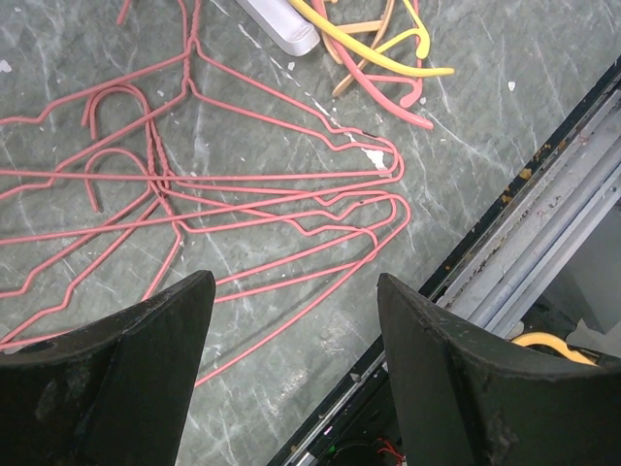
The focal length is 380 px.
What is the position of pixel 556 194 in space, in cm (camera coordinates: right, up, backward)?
(28.0, 4.6, -42.6)

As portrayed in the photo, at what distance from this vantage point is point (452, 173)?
0.406 metres

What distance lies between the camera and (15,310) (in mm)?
342

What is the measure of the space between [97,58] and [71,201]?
0.442 ft

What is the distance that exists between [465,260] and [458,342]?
1.172ft

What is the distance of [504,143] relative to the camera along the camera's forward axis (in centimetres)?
41.5

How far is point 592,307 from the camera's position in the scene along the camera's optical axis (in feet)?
1.435

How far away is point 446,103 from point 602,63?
20.1 centimetres

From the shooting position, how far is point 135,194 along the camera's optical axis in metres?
0.356

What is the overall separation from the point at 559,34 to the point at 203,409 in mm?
556

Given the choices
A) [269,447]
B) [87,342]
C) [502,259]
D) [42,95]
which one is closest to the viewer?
[87,342]

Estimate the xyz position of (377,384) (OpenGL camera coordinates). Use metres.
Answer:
(0.071, -0.155, -0.393)

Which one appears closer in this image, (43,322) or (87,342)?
(87,342)

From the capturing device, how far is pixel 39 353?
7.1 cm

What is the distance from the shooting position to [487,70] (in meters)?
0.410

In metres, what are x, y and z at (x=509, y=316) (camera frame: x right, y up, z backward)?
(0.223, -0.089, -0.419)

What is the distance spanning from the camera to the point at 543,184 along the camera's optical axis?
42.4 cm

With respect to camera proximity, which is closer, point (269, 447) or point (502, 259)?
point (269, 447)

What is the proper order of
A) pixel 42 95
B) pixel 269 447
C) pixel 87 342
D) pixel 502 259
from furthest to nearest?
pixel 502 259 → pixel 269 447 → pixel 42 95 → pixel 87 342

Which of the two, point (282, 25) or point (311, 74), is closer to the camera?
point (282, 25)

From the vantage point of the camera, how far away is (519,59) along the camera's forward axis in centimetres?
41.6

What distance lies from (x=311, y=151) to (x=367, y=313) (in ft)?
0.573

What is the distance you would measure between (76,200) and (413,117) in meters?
0.321
